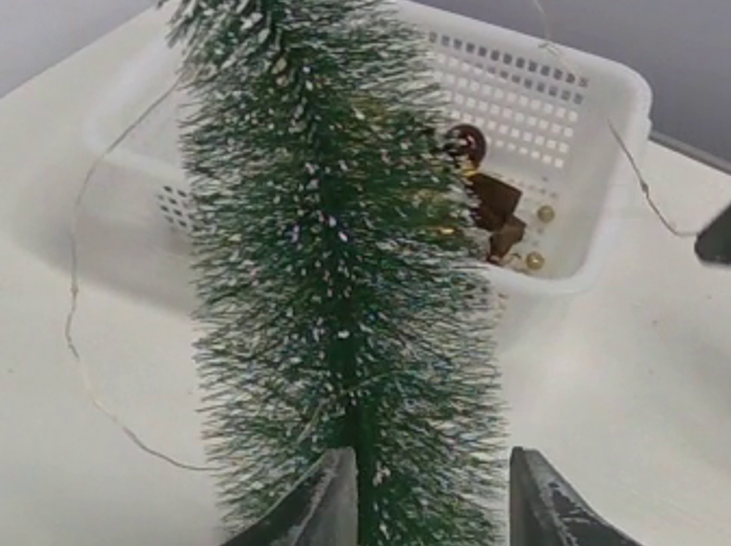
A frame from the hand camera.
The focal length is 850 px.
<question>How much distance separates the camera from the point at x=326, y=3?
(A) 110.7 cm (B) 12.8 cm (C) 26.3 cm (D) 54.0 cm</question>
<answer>(C) 26.3 cm</answer>
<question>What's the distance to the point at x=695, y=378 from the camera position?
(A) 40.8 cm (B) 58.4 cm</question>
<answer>(B) 58.4 cm</answer>
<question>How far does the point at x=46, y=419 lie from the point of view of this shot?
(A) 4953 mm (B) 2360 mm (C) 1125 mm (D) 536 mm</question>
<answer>(D) 536 mm</answer>
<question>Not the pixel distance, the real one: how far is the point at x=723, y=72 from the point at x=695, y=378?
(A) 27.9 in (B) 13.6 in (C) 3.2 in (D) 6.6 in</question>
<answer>(B) 13.6 in</answer>
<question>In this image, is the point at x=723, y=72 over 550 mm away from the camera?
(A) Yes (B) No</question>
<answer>(A) Yes</answer>
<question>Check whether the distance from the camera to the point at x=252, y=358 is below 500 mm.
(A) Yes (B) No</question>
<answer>(A) Yes</answer>
